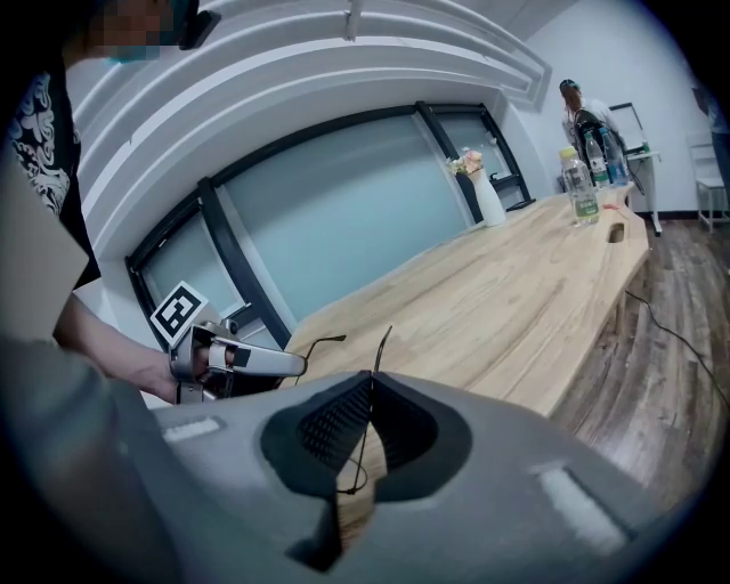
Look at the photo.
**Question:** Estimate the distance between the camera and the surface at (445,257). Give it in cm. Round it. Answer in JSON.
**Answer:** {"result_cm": 54}

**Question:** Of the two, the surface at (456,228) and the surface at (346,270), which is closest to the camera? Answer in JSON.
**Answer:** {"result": "surface at (346,270)"}

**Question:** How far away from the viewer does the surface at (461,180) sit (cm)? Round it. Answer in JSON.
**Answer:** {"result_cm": 113}

